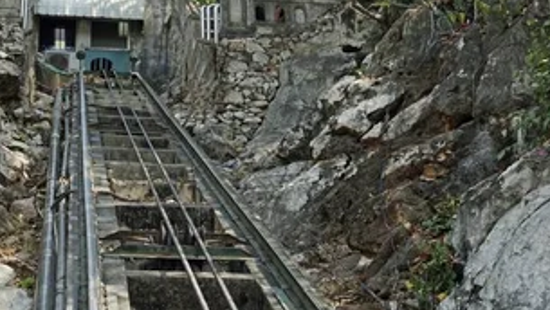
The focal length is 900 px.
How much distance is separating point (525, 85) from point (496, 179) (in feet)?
5.81

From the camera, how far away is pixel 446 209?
798 cm

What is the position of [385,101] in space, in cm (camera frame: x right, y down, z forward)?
(133, -64, 1093)

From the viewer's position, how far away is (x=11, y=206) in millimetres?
10543

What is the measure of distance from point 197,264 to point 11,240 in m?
2.18

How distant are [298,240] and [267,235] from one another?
79 centimetres

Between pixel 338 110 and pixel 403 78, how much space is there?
98 cm

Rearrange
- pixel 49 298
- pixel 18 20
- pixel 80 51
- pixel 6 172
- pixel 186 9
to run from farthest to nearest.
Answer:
pixel 80 51 → pixel 186 9 → pixel 18 20 → pixel 6 172 → pixel 49 298

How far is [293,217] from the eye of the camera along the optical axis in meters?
10.3

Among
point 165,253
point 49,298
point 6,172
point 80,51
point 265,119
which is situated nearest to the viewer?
point 49,298

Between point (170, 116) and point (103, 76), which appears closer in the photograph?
point (170, 116)

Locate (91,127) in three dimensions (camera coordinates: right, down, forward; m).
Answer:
(-3.10, -0.47, 14.98)

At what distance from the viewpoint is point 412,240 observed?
7870mm

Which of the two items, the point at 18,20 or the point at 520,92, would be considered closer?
the point at 520,92

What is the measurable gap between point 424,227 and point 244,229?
234 centimetres

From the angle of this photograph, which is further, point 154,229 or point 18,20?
point 18,20

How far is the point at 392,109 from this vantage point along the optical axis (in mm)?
10830

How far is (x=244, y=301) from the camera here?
7808 millimetres

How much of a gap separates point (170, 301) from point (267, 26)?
11289 millimetres

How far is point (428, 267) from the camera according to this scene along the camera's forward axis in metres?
7.13

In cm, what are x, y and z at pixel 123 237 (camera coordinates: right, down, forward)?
(-151, 82, 886)

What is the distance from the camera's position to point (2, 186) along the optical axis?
11.2 m

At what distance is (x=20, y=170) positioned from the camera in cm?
1256
